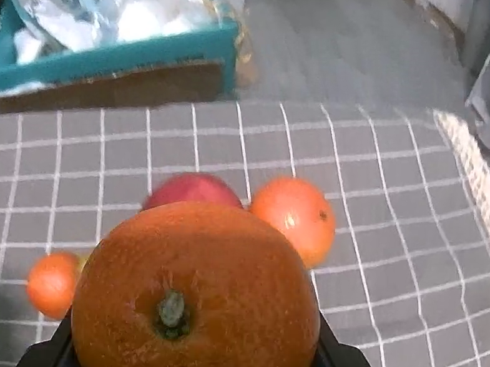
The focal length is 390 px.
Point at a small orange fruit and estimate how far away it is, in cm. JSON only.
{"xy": [288, 202], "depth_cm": 24.8}
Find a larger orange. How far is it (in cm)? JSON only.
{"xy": [197, 323], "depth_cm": 8.0}
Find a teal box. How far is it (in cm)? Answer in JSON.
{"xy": [215, 44], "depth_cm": 48.7}
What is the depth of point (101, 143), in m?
0.33
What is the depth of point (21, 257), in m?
0.28
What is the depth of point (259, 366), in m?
0.08
